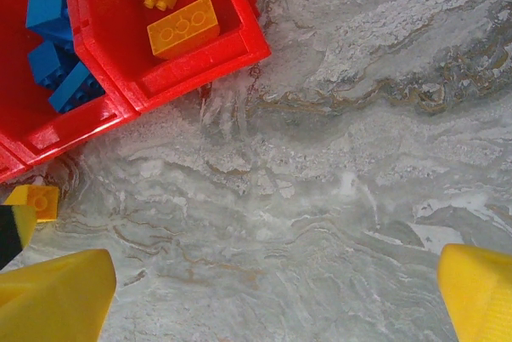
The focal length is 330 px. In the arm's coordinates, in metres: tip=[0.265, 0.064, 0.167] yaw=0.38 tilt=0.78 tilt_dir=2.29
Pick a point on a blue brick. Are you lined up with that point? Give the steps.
Blue brick: at (52, 65)
Where the gripper would land, going straight down: (343, 245)
Offset right in the image: about -0.253 m
Offset up in the image: about 0.164 m
Image right, in the arm's axes = (cos(yaw), sin(yaw)) = (cos(0.38), sin(0.38)) = (0.929, 0.371)
Image up, in the arm's axes = (-sin(yaw), cos(yaw)) = (-0.371, 0.929)
Move = offset right * image right + offset up * image up = -0.253 * (0.929, 0.371) + 0.164 * (-0.371, 0.929) = (-0.296, 0.058) m
New position = tip + move = (0.265, 0.064) + (-0.296, 0.058) = (-0.031, 0.122) m
Length of the move = sqrt((-0.296)^2 + 0.058^2) = 0.302 m
Lined up (within 0.02 m)? 0.302 >= 0.02, so no
